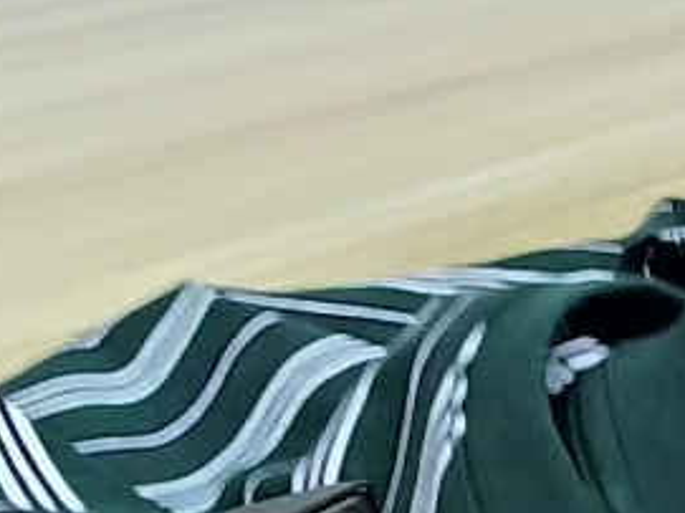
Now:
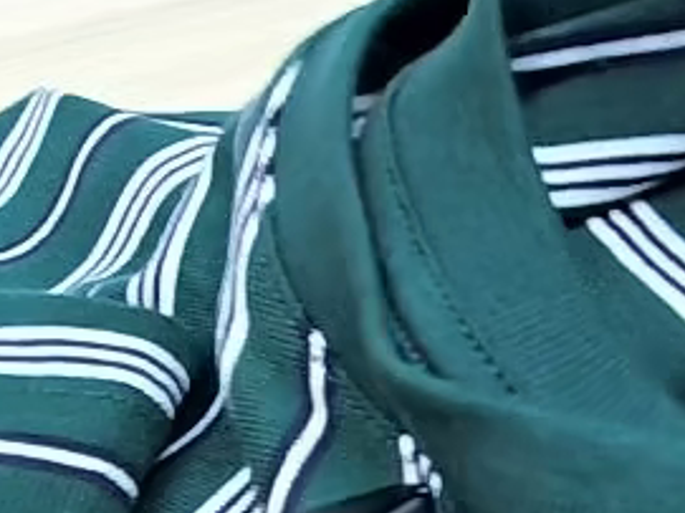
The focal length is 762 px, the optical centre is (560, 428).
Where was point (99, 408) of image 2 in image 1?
out of view
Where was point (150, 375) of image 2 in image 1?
out of view
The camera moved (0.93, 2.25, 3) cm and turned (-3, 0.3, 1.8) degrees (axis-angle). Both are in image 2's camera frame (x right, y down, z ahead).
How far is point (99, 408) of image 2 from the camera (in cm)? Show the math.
In image 1: out of view, so can't triangulate
Depth by eye ≈ 10.7 cm
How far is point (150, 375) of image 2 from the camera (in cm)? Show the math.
In image 1: out of view, so can't triangulate
Depth by eye ≈ 11.3 cm
